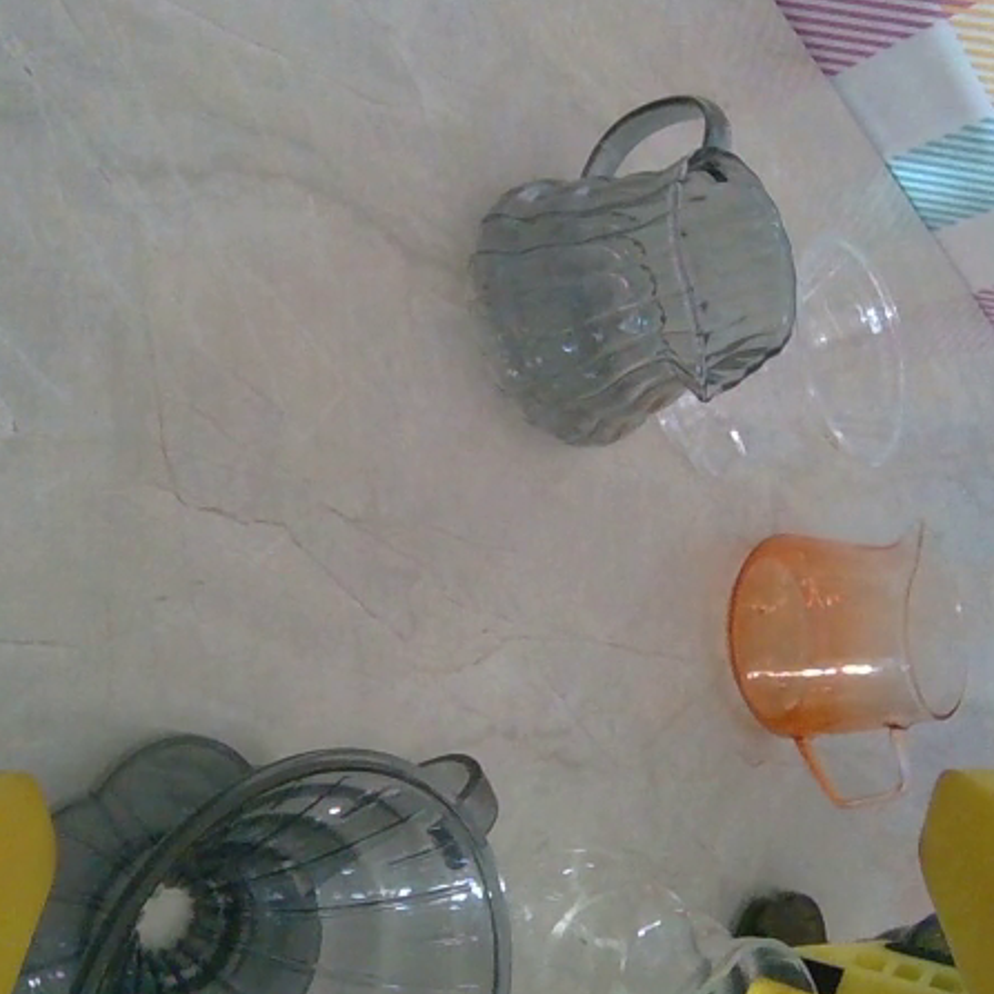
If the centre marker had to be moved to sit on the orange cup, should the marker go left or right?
right

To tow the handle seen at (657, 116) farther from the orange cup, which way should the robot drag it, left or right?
left

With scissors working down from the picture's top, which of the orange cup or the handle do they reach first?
the handle

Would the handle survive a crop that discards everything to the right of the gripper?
no

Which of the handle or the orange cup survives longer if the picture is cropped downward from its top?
the orange cup

